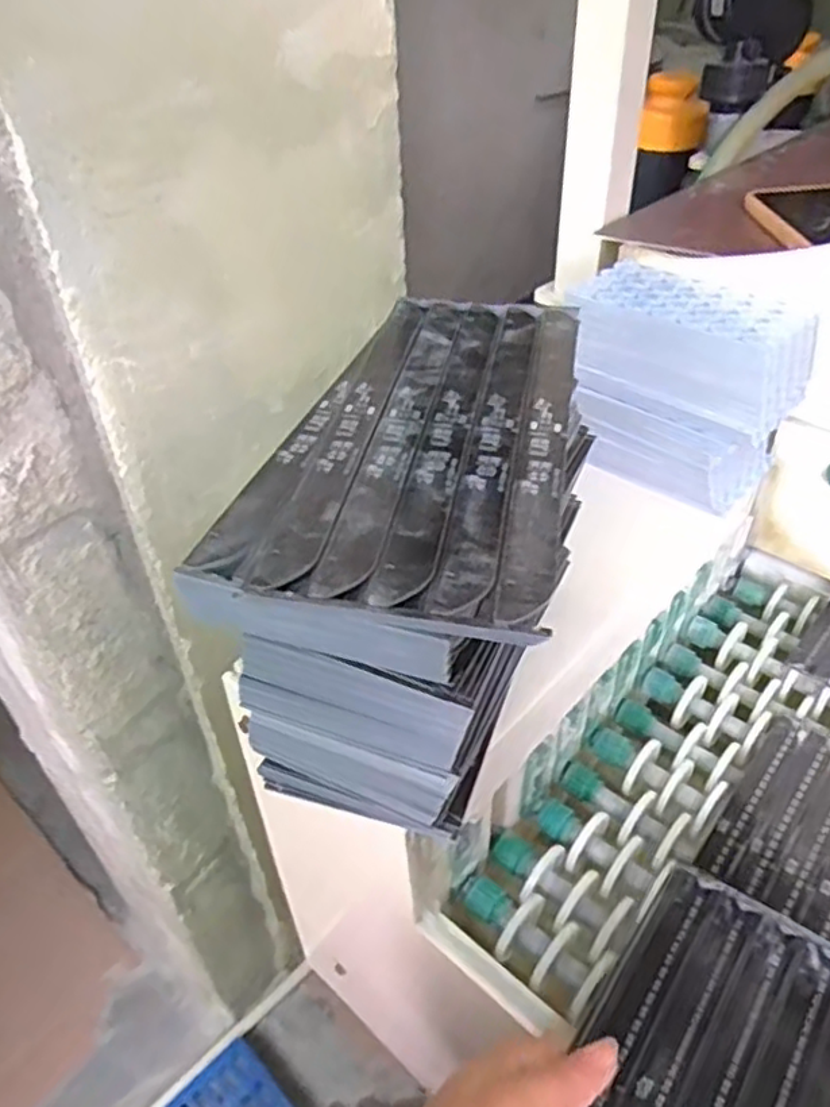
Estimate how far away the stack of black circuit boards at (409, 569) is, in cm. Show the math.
Opposite edges: (402, 300), (405, 830)
Actual size ≈ 25.4 cm
Size in the image = √((405 - 402)² + (830 - 300)²) = 530 px
Focal length ≈ 770 px
Distance = focal length × actual size / size in the image = 770 × 25.4 / 530 = 36.9 cm
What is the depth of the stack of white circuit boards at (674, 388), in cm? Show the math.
Opposite edges: (562, 304), (803, 398)
Actual size ≈ 18.6 cm
Size in the image = √((803 - 562)² + (398 - 304)²) = 259 px
Distance = focal length × actual size / size in the image = 770 × 18.6 / 259 = 55.3 cm
